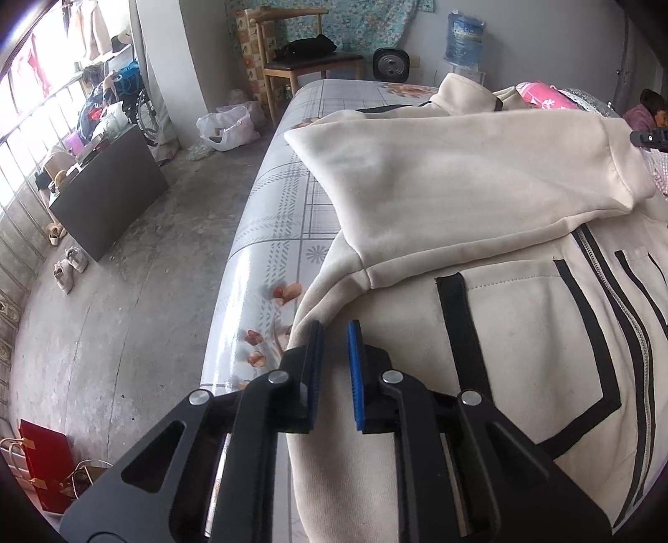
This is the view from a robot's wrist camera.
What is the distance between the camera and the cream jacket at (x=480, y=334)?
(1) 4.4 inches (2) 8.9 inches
1
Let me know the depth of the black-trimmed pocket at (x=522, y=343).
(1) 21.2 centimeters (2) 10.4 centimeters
2
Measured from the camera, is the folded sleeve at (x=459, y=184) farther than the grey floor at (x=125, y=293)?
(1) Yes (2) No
2
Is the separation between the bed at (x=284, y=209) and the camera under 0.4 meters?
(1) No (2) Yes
2
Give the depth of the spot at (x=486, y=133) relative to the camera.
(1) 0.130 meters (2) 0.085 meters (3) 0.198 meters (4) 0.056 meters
3
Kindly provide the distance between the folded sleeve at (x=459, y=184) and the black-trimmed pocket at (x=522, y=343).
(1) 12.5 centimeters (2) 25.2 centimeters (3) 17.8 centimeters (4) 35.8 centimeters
1
